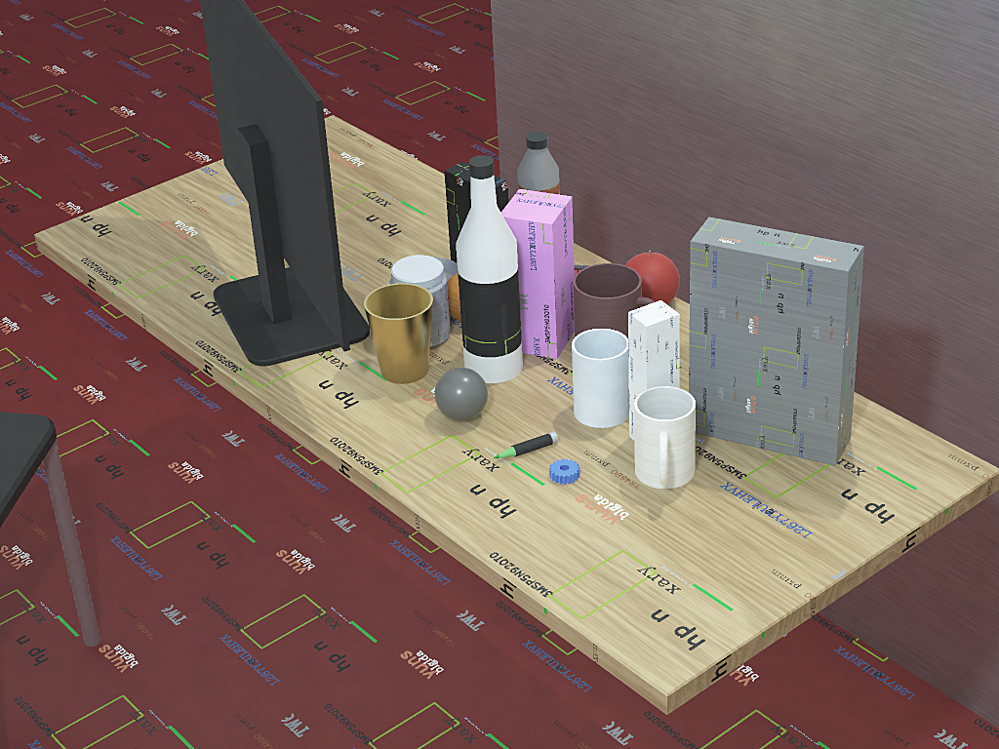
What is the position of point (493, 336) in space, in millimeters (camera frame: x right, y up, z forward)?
(-8, 47, 2368)

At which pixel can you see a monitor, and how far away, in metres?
(277,195), 2.428 metres

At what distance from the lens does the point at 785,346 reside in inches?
85.32

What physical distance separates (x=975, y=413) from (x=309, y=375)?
974 mm

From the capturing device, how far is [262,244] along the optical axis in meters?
2.464

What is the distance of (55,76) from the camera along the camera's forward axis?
5.153 metres

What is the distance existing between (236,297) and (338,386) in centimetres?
26.4

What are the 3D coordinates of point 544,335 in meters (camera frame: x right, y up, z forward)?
(0.059, 0.051, 2.432)

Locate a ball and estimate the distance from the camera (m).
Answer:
(460,394), 2.298 m

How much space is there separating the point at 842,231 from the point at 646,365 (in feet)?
2.280

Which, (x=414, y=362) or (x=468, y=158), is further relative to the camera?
(x=468, y=158)

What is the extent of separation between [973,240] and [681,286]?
64.8 centimetres

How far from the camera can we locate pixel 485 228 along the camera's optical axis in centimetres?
229.6

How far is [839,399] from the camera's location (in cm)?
217.3

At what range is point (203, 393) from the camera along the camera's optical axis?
12.575 ft

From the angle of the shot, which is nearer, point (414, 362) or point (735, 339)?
point (735, 339)

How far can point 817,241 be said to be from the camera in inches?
83.95

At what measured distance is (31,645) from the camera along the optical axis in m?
3.221
